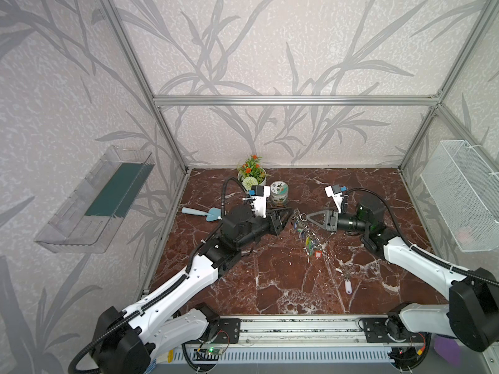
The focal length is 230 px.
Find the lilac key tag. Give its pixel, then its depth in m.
(348, 286), 0.849 m
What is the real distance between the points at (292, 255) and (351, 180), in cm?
51.8
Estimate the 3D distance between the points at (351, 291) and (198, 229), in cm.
66.9
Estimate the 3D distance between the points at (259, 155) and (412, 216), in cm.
80.2
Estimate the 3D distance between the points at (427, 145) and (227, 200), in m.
0.992
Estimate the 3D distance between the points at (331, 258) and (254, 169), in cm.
50.1
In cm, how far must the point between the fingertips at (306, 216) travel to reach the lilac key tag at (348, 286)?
33.4
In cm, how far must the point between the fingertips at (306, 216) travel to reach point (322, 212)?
5.5
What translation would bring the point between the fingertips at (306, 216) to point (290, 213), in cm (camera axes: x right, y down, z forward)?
-5.4, -1.4, -4.4
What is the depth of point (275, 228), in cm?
63.1
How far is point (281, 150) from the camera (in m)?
1.213
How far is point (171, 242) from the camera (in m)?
0.962
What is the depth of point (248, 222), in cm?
55.7
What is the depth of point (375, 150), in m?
1.218
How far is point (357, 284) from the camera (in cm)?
85.3
